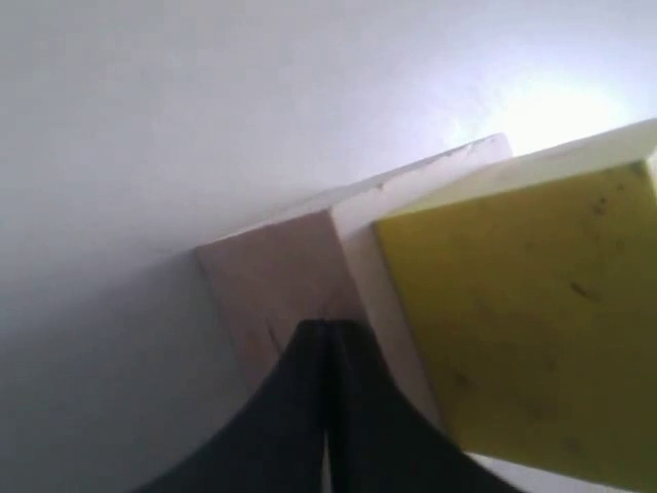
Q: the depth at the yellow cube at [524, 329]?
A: It's roughly 0.096 metres from the lens.
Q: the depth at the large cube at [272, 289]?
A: It's roughly 0.141 metres from the lens.
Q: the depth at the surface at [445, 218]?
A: It's roughly 0.101 metres from the lens.
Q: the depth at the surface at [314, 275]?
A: It's roughly 0.121 metres from the lens.
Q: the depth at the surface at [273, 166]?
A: It's roughly 0.203 metres from the lens.
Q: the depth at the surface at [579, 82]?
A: It's roughly 0.366 metres from the lens.
